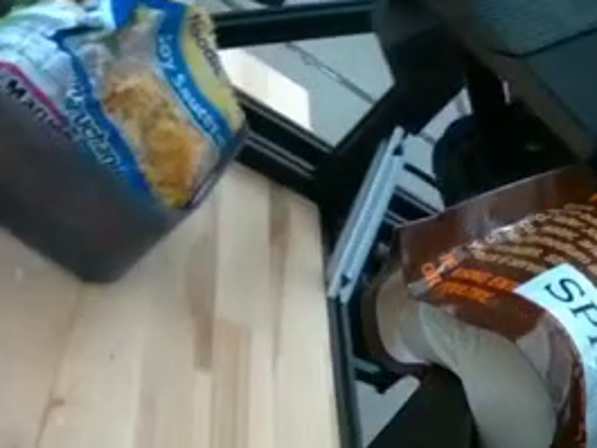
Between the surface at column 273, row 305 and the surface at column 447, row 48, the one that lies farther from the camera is the surface at column 273, row 305.
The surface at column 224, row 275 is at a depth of 53.1 cm.
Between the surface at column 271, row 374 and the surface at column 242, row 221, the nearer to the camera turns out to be the surface at column 271, row 374.
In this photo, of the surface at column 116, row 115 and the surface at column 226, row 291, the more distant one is the surface at column 226, row 291.
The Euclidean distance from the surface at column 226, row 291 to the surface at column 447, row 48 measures 36.4 cm.
